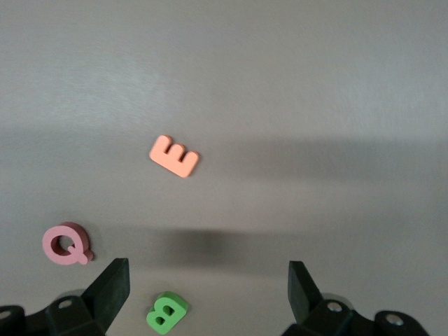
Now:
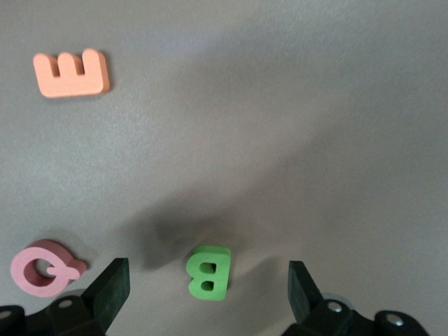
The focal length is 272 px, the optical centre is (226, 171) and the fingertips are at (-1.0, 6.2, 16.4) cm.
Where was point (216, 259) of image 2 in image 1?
[177, 308]
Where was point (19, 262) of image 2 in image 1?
[52, 232]
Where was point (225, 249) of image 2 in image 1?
[185, 305]
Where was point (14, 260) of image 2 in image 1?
[49, 229]
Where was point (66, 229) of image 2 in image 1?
[96, 225]
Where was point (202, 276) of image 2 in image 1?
[161, 312]
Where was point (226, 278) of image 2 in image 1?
[174, 323]
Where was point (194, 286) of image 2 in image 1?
[151, 316]
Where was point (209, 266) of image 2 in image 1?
[169, 310]
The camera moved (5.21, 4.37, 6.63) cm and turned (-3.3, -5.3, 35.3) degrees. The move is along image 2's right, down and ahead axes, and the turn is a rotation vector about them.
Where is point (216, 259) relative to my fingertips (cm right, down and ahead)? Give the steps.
Match in image 1: (177, 308)
Lens distortion: small
Corrected for the turn = (177, 308) rotated by (3.3, 5.3, -35.3) degrees = (283, 286)
Disparity in x = 283 - 216 = 67 px
Pixels from centre = 283 - 226 = 57 px
Depth = (focal length · move right - pixels from centre · move ahead) / disparity = (272 · 5.21 - 57 · 6.63) / 67 = (1417.12 - 377.91) / 67 = 1039.21 / 67 = 15.5 cm
Right of the camera = (x - centre x) · depth / focal length = (216 - 226) · 15.5 / 272 = -0.6 cm
Down from the camera = (y - centre y) · depth / focal length = (259 - 171) · 15.5 / 272 = 5.0 cm
Offset = (right, down, depth) - fingertips = (-0.6, 5.0, 15.5) - (-1.0, 6.2, 16.4) = (0.4, -1.2, -0.9) cm
Would the fingertips close on that exact spot? maybe
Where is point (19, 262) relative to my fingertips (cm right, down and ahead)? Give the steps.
Match in image 1: (52, 232)
Lens distortion: small
Corrected for the turn = (52, 232) rotated by (3.3, 5.3, -35.3) degrees = (144, 290)
Disparity in x = 144 - 19 = 125 px
Pixels from centre = 144 - 226 = -82 px
Depth = (focal length · move right - pixels from centre · move ahead) / disparity = (272 · 5.21 - (-82) · 6.63) / 125 = (1417.12 - (-543.66)) / 125 = 1960.78 / 125 = 15.7 cm
Right of the camera ≈ -12.1 cm
Down from the camera ≈ 5.3 cm
Offset = (right, down, depth) - fingertips = (-12.1, 5.3, 15.7) - (-1.0, 6.2, 16.4) = (-11.1, -0.9, -0.7) cm
Would the fingertips close on that exact spot? no
